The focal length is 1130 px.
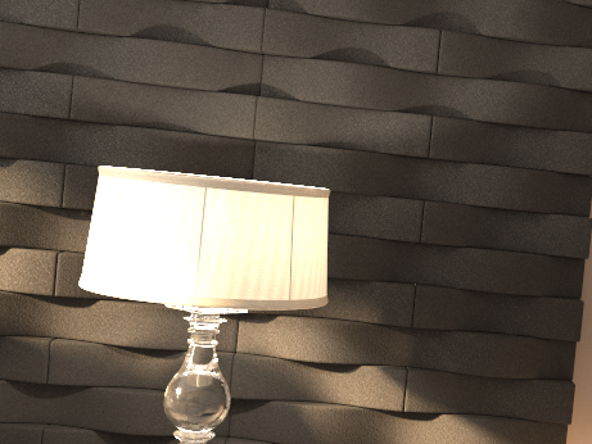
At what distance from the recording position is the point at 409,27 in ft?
8.63

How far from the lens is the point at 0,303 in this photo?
273 centimetres

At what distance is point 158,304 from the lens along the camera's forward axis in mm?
2716

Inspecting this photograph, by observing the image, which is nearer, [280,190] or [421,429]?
[280,190]

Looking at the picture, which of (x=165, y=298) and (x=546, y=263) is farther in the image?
(x=546, y=263)

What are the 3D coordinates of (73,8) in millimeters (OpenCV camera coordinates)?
(-476, -472, 2686)

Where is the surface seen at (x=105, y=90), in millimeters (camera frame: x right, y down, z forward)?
(-412, -294, 2695)

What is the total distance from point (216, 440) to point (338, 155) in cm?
71

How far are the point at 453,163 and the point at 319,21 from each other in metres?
0.45

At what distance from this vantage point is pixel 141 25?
2699 mm

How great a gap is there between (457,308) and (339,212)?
36cm

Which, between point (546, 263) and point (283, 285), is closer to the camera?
point (283, 285)

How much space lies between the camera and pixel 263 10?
8.69ft

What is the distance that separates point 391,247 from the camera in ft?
8.75

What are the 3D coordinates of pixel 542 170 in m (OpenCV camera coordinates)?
(0.58, -0.12, 2.63)

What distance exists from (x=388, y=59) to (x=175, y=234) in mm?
808

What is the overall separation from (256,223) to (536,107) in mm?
845

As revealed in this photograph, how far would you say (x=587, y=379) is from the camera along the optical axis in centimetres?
270

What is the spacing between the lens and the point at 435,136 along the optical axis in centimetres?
262

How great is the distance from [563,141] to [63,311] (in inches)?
47.7

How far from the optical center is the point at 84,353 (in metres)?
2.72
